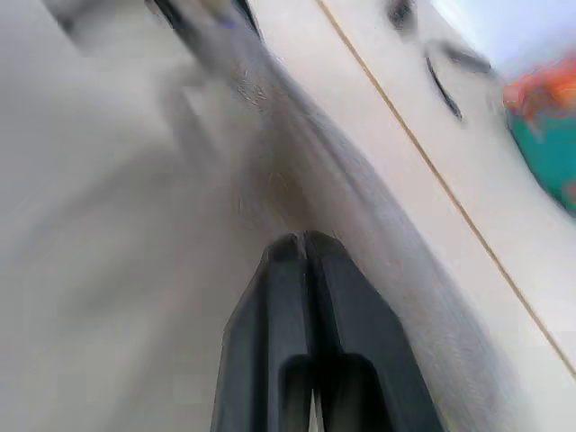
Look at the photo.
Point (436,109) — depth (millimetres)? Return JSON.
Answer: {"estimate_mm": 381}
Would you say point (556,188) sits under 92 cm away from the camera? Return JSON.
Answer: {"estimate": true}
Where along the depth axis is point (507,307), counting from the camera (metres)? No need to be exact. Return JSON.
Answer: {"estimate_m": 0.23}
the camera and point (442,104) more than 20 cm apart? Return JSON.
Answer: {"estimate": true}
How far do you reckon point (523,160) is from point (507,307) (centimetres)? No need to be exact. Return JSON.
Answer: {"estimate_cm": 25}
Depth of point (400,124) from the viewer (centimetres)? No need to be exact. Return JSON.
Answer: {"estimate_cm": 32}
